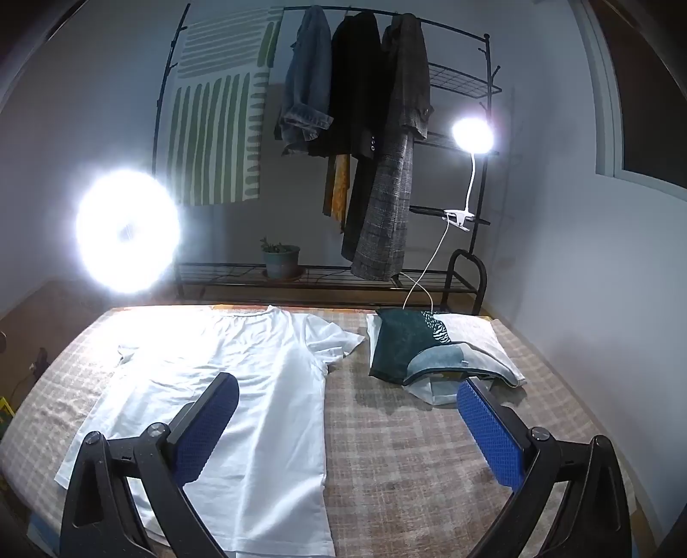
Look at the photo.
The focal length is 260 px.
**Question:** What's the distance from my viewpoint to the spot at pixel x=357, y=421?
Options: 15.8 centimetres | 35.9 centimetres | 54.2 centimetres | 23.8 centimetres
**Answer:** 35.9 centimetres

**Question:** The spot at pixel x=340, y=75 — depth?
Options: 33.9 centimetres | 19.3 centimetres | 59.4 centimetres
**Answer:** 59.4 centimetres

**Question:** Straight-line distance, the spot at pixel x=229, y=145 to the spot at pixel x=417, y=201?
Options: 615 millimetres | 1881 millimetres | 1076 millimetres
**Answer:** 1076 millimetres

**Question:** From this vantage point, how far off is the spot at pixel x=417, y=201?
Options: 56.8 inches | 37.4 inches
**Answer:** 56.8 inches

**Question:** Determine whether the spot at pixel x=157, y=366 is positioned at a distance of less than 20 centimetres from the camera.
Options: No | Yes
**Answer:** No

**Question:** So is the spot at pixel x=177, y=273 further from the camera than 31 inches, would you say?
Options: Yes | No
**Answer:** Yes

